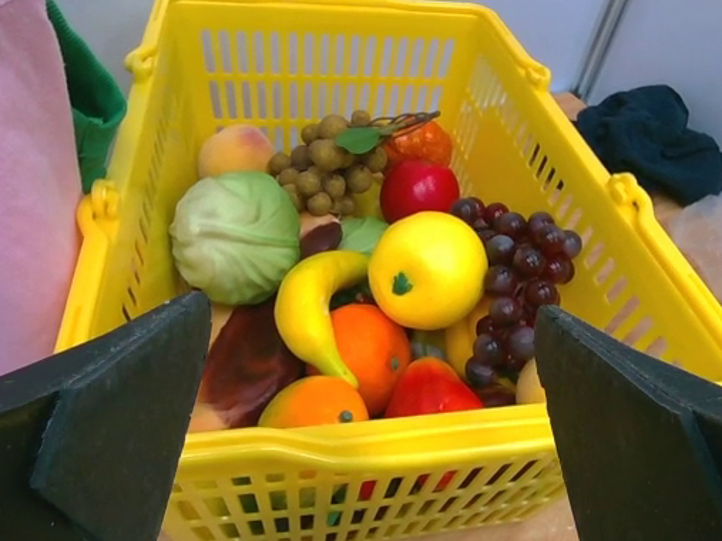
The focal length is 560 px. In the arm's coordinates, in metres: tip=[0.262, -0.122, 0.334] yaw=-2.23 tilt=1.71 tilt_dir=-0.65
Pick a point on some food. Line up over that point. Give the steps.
Food: pixel (235, 229)
Going straight down, the gripper lands at: (346, 463)
Offset right in the image ≈ -0.080 m
Offset up in the image ≈ 0.181 m
Image right, in the arm's axes = (cos(yaw), sin(yaw)) = (cos(-2.23), sin(-2.23)) = (-0.612, -0.790)
Image up, in the arm's axes = (-sin(yaw), cos(yaw)) = (0.790, -0.612)
Move = offset right * image right + offset up * image up = -0.080 * (-0.612, -0.790) + 0.181 * (0.790, -0.612) = (0.192, -0.048) m
Target = tip + move = (0.262, -0.122) + (0.192, -0.048) = (0.454, -0.170) m
Distance to move = sqrt(0.192^2 + (-0.048)^2) = 0.198 m
Lined up before the move (within 0.02 m)? 0.198 >= 0.02, so no
